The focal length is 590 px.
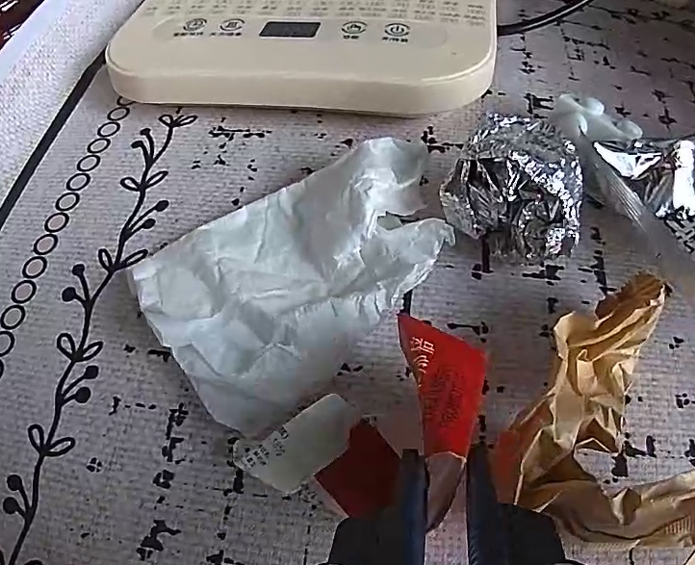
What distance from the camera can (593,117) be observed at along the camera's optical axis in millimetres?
201

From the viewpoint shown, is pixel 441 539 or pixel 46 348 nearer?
pixel 441 539

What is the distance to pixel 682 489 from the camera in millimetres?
119

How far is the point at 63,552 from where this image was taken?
0.143m

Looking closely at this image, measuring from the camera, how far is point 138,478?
0.511 ft

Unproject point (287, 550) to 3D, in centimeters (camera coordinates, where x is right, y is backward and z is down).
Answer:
(-1.7, -14.3, 6.9)

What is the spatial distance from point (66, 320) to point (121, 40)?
12.9 cm

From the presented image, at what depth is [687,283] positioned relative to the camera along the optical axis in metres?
0.169

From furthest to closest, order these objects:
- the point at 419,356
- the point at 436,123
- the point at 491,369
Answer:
1. the point at 436,123
2. the point at 491,369
3. the point at 419,356

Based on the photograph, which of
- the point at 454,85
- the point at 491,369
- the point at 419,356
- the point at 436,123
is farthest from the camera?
the point at 436,123

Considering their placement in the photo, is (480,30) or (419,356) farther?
(480,30)

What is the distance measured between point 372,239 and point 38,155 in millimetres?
167

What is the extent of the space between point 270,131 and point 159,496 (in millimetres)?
149

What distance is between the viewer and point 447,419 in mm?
120

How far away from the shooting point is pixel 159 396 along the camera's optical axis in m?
0.171

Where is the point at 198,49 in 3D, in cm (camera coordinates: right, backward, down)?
(-6.4, -22.9, -9.6)

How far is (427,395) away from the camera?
0.127 meters

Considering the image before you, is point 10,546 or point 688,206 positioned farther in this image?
point 688,206

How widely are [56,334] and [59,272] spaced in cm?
2.7

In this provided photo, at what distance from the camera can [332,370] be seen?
0.550ft

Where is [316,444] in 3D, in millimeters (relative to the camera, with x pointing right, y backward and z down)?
(-9, -149, 41)

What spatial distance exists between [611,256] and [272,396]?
12.5 cm

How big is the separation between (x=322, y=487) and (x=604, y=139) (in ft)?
0.508
